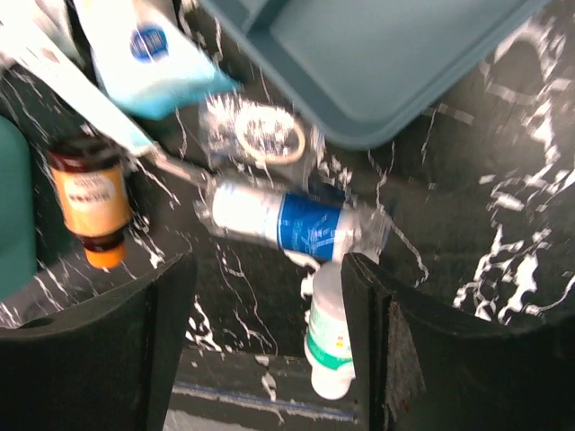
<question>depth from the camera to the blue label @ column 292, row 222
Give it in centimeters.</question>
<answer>19.7</answer>
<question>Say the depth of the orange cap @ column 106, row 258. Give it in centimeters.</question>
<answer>27.4</answer>
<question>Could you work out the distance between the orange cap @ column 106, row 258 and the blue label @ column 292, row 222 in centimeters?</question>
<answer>16.6</answer>
